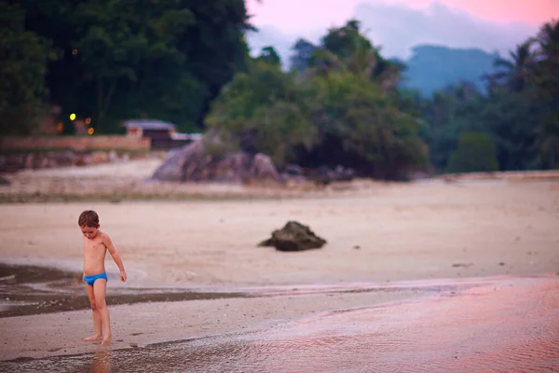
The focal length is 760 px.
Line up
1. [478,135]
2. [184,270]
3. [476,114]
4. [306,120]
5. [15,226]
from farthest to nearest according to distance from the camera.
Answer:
[476,114] > [478,135] > [306,120] > [15,226] > [184,270]

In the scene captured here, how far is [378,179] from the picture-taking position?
3300cm

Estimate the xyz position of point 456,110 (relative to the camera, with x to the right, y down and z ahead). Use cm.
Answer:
(1445, -621, 6203)

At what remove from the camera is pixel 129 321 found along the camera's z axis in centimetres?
685

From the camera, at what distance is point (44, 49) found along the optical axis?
45812 millimetres

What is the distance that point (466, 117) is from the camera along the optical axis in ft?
189

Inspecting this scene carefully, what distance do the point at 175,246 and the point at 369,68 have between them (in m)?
37.3

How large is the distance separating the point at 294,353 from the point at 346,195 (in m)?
19.0

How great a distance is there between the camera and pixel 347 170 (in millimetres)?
31734

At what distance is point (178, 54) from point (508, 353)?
55105mm

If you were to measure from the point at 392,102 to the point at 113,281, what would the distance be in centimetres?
2993

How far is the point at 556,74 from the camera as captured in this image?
48.2 m

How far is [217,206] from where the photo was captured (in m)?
19.8

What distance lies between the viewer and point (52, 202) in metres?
20.6

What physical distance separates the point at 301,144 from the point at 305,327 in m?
23.4

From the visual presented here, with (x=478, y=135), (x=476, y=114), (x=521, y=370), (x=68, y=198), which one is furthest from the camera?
(x=476, y=114)

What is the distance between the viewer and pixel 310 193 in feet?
83.5

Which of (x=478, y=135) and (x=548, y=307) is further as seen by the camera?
(x=478, y=135)

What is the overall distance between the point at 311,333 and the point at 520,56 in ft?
216

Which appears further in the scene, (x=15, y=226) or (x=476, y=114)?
(x=476, y=114)

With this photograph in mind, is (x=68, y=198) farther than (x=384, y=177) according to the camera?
No

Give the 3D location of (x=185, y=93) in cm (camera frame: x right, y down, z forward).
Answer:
(-747, -739, 6047)

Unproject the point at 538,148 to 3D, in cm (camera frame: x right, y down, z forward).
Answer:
(1689, -247, 4953)
